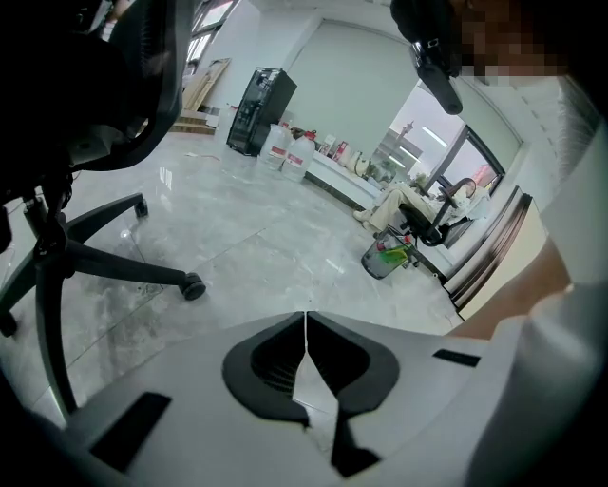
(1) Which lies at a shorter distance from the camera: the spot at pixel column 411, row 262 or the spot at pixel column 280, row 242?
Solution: The spot at pixel column 280, row 242
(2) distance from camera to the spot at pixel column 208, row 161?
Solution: 0.96 m
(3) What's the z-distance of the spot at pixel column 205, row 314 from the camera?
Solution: 0.30 m
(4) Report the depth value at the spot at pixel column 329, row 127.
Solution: 1.65 m
